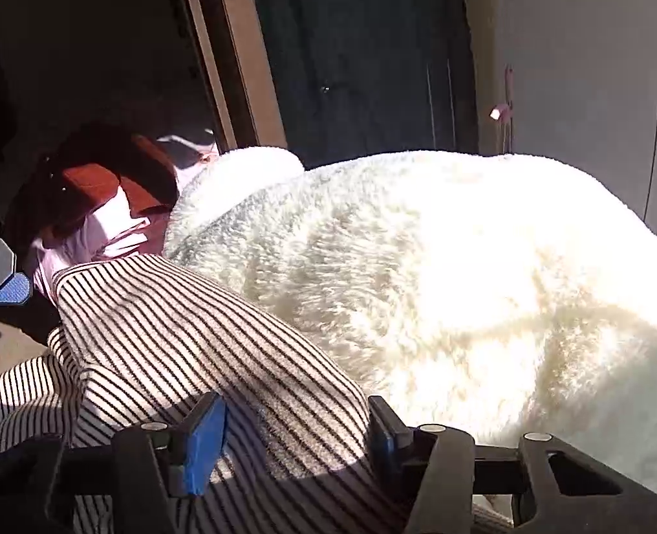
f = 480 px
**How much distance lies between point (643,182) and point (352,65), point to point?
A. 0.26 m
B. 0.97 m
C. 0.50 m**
B. 0.97 m

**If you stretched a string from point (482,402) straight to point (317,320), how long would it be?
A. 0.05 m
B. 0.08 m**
B. 0.08 m

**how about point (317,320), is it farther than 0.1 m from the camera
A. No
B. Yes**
B. Yes

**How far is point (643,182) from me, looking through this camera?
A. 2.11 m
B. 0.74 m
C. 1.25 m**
C. 1.25 m

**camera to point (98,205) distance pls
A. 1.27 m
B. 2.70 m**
A. 1.27 m

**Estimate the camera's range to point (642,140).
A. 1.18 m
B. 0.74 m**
A. 1.18 m

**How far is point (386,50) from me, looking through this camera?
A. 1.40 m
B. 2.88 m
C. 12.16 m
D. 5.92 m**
A. 1.40 m

